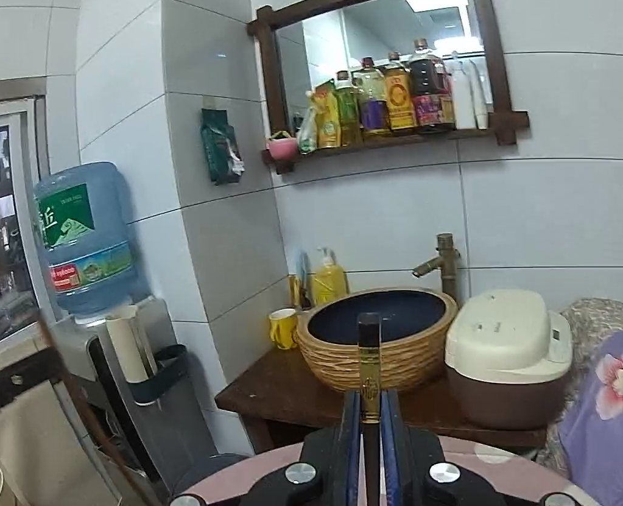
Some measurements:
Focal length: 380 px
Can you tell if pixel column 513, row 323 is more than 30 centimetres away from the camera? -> yep
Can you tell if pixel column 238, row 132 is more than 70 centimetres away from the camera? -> yep
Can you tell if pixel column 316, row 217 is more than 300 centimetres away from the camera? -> nope
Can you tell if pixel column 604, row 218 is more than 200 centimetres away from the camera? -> nope
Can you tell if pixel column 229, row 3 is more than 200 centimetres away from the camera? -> nope
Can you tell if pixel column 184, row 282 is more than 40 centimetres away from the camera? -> yep
